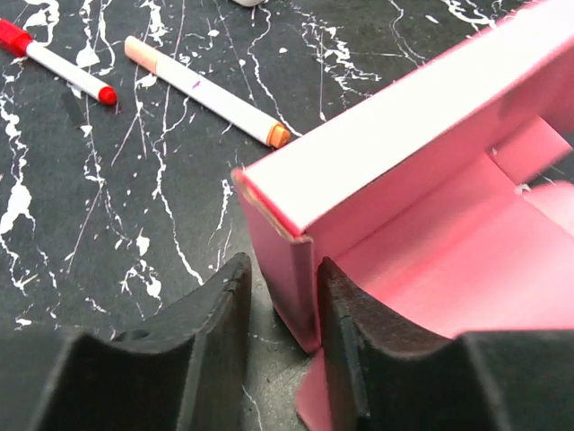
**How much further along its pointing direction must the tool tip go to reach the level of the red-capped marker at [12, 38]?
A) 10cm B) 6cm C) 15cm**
C

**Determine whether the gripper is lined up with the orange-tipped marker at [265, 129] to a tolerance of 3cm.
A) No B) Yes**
B

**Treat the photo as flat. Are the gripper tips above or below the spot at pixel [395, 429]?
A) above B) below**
A

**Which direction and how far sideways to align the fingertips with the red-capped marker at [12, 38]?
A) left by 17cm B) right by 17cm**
A

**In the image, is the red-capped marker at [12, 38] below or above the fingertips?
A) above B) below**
A

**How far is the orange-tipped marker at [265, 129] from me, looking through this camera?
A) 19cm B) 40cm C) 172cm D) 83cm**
A

